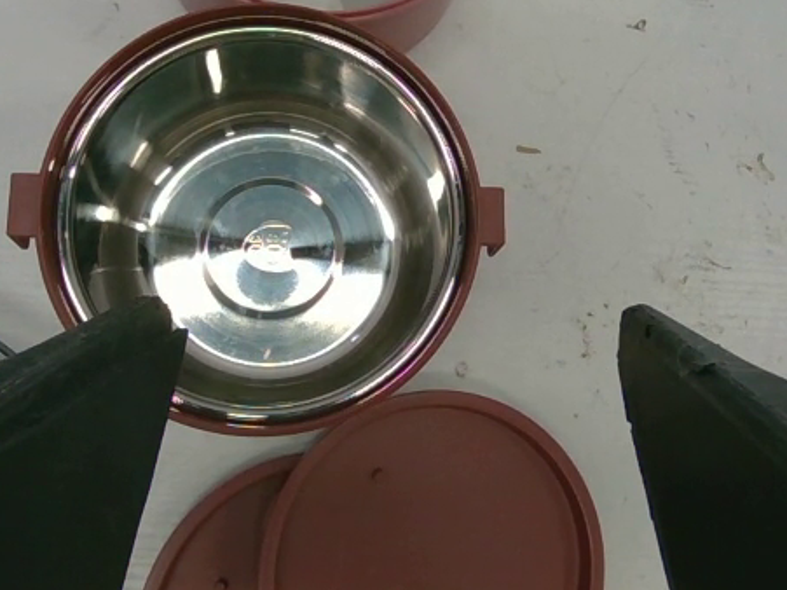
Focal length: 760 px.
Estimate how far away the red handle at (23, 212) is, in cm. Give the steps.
True span: about 2.3 cm
Edge pixels: (21, 246), (26, 173)
Apparent span = sqrt((26 - 21)^2 + (246 - 173)^2) = 73 px
Depth = focal length * true span / apparent span = 760 * 2.3 / 73 = 23.9 cm
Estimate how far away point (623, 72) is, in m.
0.39
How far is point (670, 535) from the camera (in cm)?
11.6
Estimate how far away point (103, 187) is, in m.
0.26
